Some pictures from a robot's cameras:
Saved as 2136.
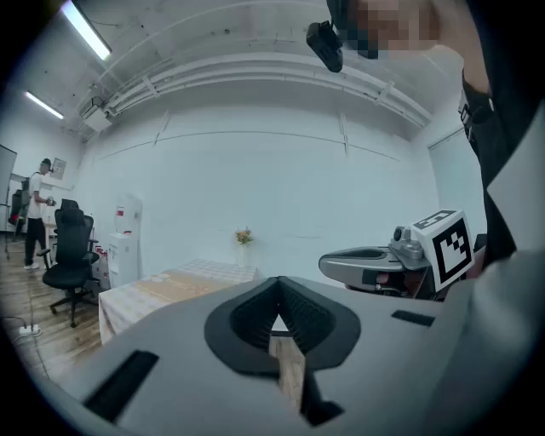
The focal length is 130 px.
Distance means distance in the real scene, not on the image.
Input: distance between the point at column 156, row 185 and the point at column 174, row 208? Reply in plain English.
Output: Estimated: 46.4cm.
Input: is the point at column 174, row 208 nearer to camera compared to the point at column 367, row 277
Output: no
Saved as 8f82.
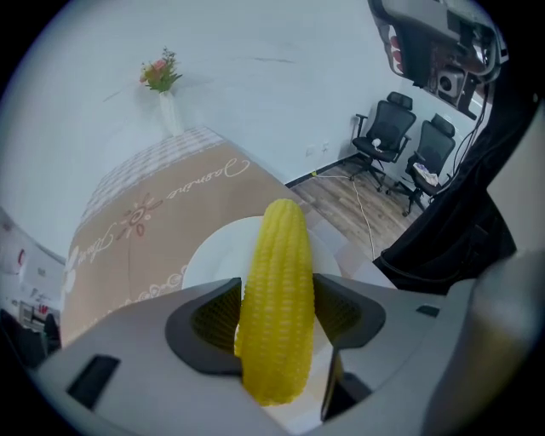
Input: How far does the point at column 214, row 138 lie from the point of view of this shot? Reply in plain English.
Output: About 37.4cm.
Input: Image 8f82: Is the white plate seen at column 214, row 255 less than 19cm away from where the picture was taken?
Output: yes
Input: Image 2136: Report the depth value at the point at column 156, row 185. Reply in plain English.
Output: Roughly 123.0cm.
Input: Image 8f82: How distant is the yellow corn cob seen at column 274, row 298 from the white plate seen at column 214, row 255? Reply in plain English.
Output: Just about 8.5cm.
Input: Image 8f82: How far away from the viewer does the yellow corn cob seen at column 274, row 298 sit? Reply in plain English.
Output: 8.2cm or so.
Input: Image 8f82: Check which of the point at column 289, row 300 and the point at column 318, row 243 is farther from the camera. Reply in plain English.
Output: Looks like the point at column 318, row 243.
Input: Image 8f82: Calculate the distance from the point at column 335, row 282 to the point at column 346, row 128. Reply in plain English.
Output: I get 175.0cm.
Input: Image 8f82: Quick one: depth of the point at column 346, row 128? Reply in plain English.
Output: 121.4cm.
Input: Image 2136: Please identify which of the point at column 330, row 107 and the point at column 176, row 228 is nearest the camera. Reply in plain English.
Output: The point at column 176, row 228 is nearer.
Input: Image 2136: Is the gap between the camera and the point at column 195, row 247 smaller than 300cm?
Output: yes
